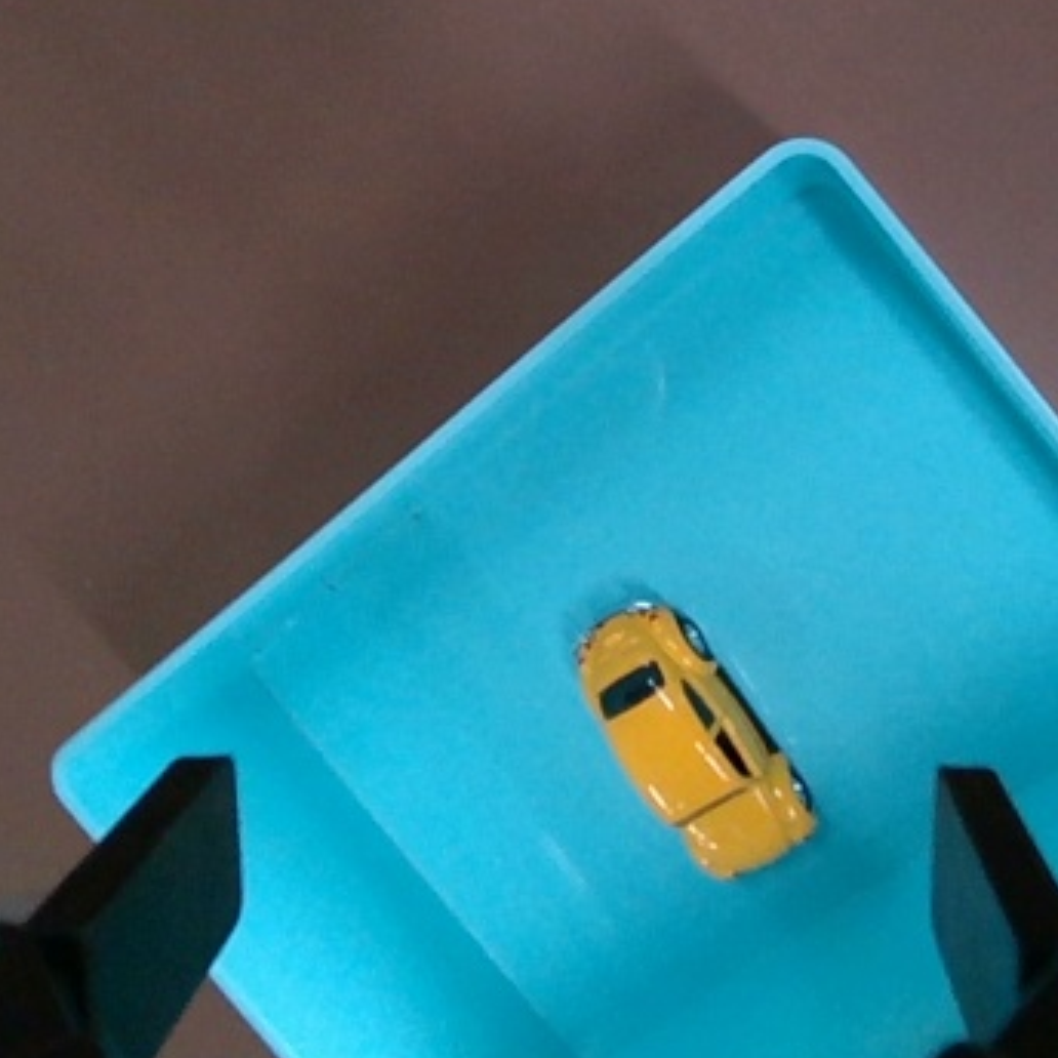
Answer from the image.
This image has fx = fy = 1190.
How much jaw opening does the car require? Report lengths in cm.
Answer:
4.8 cm.
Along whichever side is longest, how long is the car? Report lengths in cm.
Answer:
10.3 cm.
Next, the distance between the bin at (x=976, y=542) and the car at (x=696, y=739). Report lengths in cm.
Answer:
11.9 cm.
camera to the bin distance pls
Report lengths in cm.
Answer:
41.7 cm.
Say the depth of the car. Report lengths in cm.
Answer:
40.9 cm.
